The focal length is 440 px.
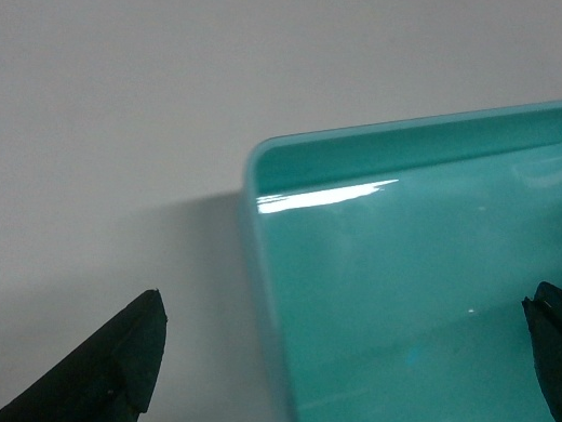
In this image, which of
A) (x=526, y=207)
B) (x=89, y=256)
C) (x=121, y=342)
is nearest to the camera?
(x=121, y=342)

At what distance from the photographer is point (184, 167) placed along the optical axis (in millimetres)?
268

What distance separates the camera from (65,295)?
246mm

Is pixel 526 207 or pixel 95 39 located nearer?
pixel 95 39

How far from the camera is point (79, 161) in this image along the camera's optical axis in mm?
255

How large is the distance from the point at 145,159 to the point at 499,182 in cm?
25.1

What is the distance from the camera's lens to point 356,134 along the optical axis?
21.5 cm

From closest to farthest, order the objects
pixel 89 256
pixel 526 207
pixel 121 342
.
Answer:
pixel 121 342, pixel 89 256, pixel 526 207

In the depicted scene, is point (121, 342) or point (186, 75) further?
point (186, 75)

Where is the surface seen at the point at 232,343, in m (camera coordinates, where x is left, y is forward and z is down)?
(0.028, 0.262, 0.079)

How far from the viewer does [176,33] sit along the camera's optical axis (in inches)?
10.92

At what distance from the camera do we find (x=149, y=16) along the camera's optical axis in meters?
0.28

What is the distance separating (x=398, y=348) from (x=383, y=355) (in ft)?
0.04

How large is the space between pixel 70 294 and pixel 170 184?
0.08 metres

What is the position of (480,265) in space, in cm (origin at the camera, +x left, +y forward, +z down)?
(-14.3, 30.8, 4.0)

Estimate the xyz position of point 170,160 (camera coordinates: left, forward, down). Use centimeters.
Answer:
(6.6, 26.7, -3.0)

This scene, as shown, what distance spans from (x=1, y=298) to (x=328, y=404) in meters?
0.19

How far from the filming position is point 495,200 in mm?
318

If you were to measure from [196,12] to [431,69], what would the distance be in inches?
6.74

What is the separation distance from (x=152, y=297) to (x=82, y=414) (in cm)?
2.8

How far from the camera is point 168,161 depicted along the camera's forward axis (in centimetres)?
26.6

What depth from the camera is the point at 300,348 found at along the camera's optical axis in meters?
0.27

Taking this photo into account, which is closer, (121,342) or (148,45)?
(121,342)
